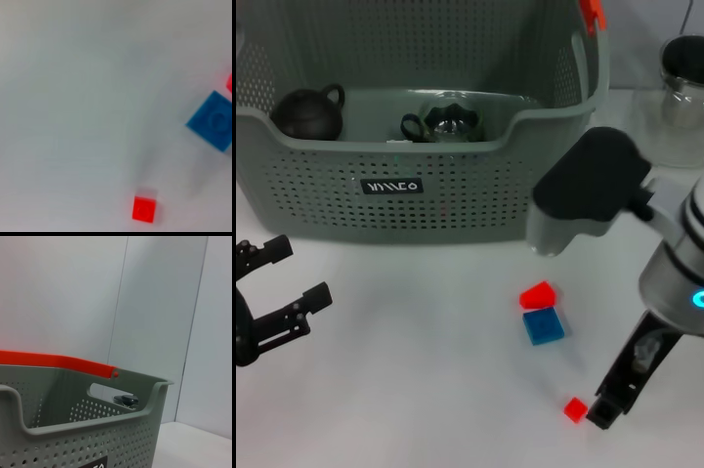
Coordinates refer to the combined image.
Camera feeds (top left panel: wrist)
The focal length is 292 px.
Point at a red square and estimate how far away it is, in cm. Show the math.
Pixel: (144, 209)
Opposite edges: (133, 207), (154, 211)
Apparent size = sqrt((154 - 133)^2 + (211 - 207)^2) = 21 px
Physical size ≈ 1.6 cm
Distance = focal length * physical size / apparent size = 292 * 1.6 / 21 = 22.2 cm
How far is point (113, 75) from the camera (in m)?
0.236
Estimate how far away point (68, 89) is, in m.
0.241
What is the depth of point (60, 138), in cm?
23.9
